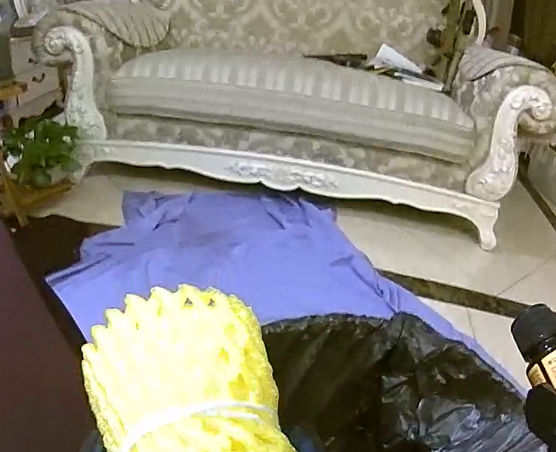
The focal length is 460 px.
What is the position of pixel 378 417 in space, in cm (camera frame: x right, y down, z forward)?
(7.9, 13.7, 31.2)

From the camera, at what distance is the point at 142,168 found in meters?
1.748

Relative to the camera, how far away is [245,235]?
1394mm

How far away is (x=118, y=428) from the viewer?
0.087 metres

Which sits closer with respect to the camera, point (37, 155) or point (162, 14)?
point (37, 155)

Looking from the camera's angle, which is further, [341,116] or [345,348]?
[341,116]

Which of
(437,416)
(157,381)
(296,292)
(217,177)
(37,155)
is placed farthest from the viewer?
(217,177)

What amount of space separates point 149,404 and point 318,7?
2.010 m

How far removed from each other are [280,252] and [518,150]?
93.7cm

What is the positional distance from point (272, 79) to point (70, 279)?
2.842 ft

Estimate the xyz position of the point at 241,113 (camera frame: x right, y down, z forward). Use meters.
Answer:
(-0.106, -0.366, 1.441)

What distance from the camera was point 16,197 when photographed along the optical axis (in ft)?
4.353

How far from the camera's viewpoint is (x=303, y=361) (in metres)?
0.306

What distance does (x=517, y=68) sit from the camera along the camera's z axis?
4.327ft

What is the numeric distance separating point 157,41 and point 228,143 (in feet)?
2.063

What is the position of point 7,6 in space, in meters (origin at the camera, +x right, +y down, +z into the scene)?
(-1.609, -1.540, 2.329)

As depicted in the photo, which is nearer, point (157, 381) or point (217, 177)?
point (157, 381)

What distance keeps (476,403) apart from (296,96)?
1242 millimetres

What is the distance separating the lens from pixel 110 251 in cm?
126.3

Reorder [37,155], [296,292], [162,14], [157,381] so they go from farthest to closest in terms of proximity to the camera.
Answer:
[162,14] > [37,155] > [296,292] > [157,381]

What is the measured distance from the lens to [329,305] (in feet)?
3.812

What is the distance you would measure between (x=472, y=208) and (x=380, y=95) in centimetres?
49.7

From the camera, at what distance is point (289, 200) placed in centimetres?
160.1
